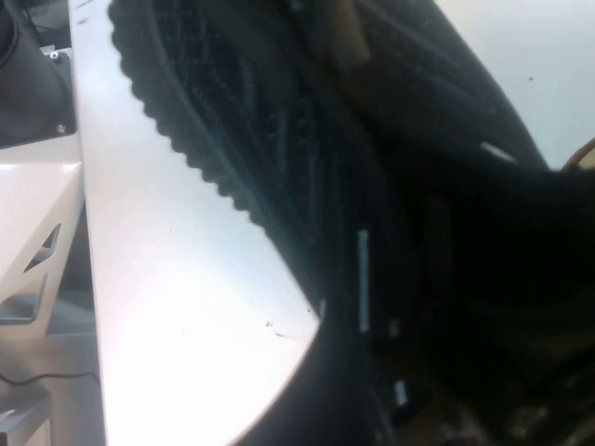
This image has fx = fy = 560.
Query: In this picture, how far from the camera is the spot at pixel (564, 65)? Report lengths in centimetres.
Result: 47.9cm
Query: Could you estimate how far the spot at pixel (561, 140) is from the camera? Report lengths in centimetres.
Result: 45.9cm
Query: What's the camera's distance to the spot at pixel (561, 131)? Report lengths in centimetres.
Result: 46.1cm
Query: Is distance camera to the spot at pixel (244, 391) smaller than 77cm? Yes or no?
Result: yes
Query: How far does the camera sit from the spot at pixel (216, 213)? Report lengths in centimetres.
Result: 45.6cm
